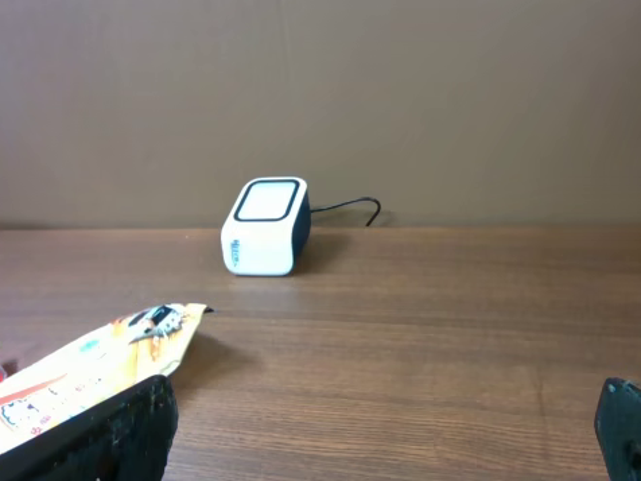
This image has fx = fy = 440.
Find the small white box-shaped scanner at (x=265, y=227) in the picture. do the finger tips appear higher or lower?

Lower.

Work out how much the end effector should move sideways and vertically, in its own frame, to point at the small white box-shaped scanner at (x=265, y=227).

14.4 cm left, 13.1 cm down.

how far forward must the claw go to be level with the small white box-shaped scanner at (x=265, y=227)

About 39.9 cm.

